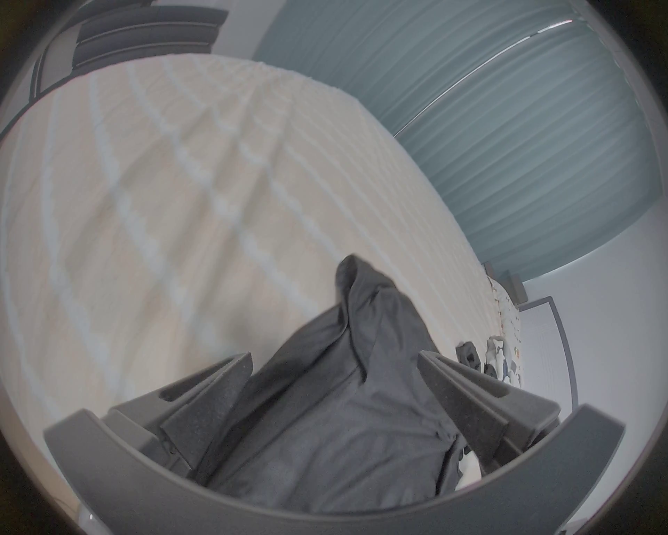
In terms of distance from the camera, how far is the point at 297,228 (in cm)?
18.8

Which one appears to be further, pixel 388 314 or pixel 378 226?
pixel 378 226

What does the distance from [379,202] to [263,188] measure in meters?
0.239

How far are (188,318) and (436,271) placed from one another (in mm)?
460

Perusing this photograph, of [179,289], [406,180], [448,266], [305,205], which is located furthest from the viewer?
[406,180]

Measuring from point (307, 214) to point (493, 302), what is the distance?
1263mm

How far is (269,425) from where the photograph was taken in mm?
99

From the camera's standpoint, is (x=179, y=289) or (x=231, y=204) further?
(x=231, y=204)

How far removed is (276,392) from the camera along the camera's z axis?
0.113 meters

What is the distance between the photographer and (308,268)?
7.00 inches

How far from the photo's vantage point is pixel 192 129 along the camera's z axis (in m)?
0.143

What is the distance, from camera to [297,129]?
0.277m

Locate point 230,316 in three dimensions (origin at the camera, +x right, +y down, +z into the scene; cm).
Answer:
(-7.5, 3.6, 11.8)

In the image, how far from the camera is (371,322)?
0.648 feet

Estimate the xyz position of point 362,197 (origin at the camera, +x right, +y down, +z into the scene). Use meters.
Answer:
(0.052, -0.124, 0.307)

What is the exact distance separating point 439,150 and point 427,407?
1478 mm

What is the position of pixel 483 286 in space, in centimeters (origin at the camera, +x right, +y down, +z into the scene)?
(82.7, 10.6, 81.5)

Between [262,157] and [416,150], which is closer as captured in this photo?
[262,157]

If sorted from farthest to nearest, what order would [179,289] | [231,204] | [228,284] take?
[231,204] > [228,284] > [179,289]

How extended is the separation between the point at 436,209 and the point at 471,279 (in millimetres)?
338

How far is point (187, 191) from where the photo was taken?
125mm

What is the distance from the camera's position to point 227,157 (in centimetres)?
16.2

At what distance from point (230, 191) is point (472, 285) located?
856 millimetres
